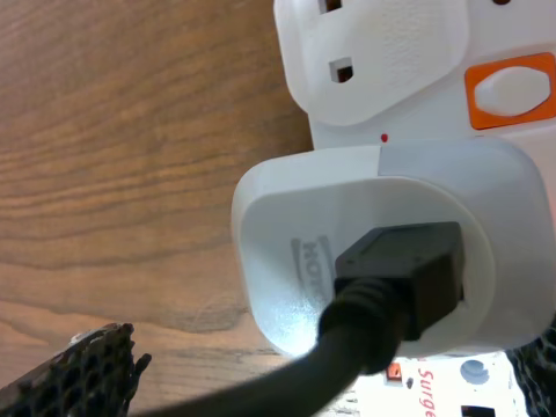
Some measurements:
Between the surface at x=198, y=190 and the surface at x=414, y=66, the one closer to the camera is the surface at x=414, y=66.
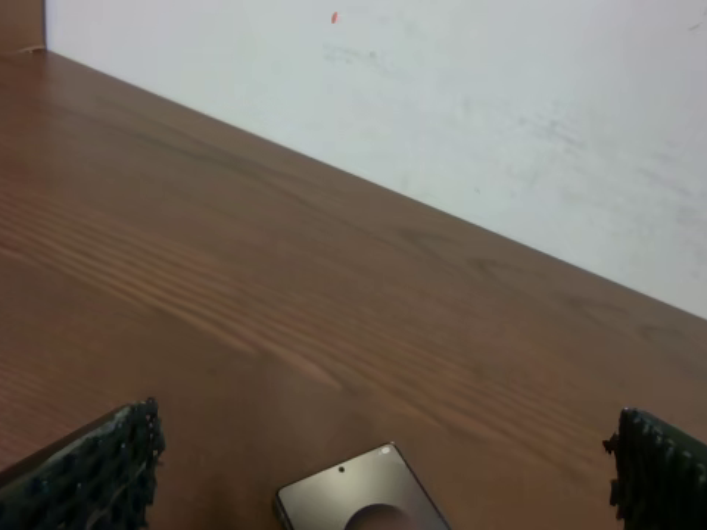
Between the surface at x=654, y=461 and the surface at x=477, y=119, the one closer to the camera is the surface at x=654, y=461.
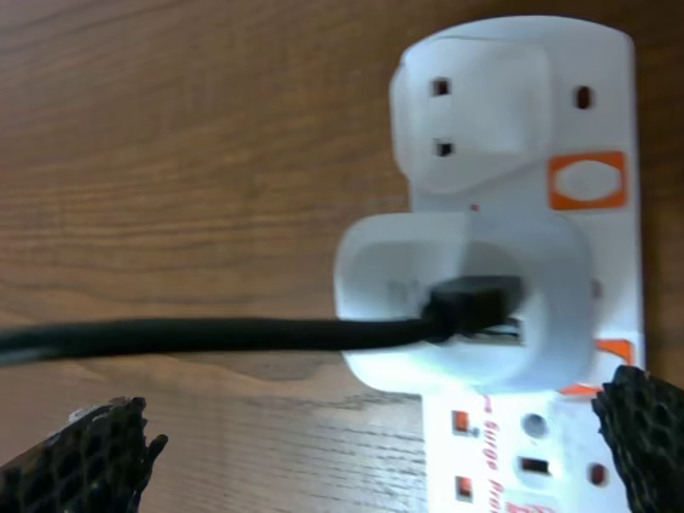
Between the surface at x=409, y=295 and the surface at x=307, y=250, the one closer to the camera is the surface at x=409, y=295.
